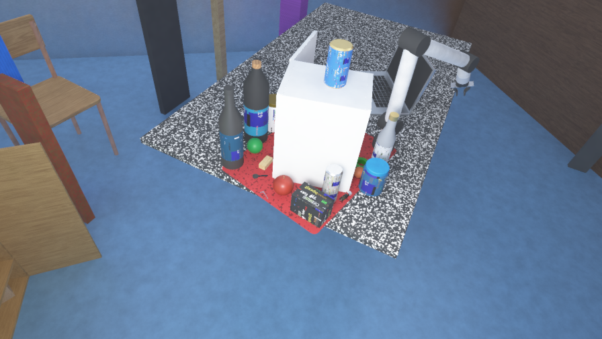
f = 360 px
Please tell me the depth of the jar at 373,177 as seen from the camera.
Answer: ~45.2 inches.
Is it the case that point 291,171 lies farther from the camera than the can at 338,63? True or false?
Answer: True.
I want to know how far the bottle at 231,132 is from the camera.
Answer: ~44.4 inches.
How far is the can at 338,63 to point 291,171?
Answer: ~15.1 inches.
